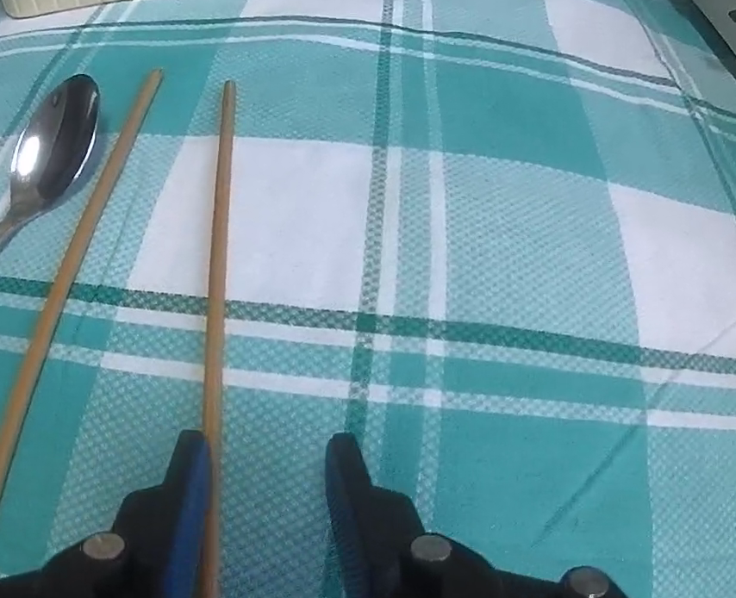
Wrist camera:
Point (346, 473) is how far from the camera? Reply in plain English. Depth: 10.6 centimeters.
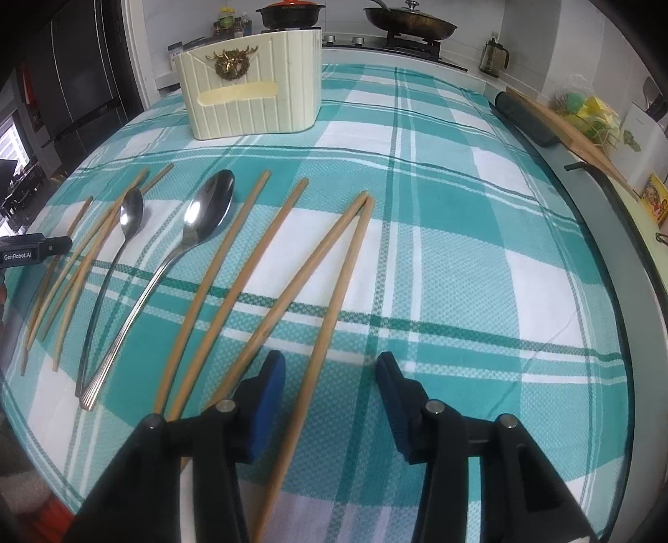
Point (234, 323) is how far from the camera? Reply in plain English. Depth: 13.5 centimeters.
